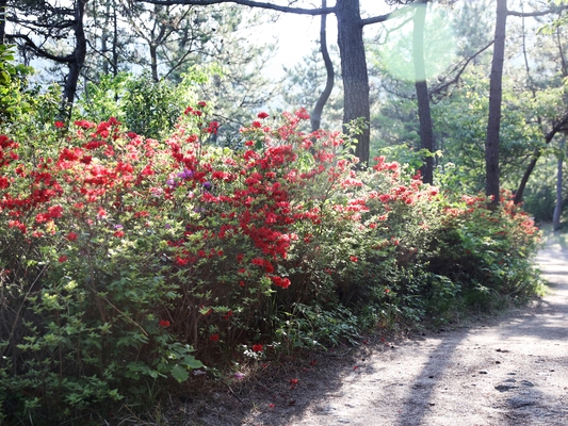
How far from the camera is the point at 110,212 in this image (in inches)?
154

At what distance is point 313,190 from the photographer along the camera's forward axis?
5558 mm

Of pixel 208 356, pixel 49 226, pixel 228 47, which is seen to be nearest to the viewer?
pixel 49 226

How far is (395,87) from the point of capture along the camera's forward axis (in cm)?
3929

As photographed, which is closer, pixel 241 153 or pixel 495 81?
pixel 241 153

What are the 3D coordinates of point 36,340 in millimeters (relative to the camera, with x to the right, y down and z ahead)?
(-1407, 724, 3331)

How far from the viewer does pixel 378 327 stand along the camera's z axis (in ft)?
20.6

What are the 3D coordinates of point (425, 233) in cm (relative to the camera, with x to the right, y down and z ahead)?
(191, 28, 801)

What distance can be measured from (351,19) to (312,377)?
735 centimetres

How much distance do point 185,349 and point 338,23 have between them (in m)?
8.17

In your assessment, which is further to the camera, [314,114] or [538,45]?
[538,45]

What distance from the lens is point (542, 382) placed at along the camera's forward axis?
4.48 m

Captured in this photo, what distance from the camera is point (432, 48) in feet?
131

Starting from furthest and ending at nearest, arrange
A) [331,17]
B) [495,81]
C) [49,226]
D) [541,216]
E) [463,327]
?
1. [541,216]
2. [331,17]
3. [495,81]
4. [463,327]
5. [49,226]

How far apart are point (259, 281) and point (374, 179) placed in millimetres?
4031

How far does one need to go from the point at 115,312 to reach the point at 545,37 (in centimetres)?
2555

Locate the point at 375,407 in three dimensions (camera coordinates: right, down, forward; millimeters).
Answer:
(630, 1338, 4077)

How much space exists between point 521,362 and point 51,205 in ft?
13.2

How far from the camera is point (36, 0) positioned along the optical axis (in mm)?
13339

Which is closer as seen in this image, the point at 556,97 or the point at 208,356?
the point at 208,356

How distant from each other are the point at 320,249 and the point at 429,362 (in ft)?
4.53

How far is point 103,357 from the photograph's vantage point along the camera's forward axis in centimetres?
349

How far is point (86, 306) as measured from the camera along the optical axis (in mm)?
3416
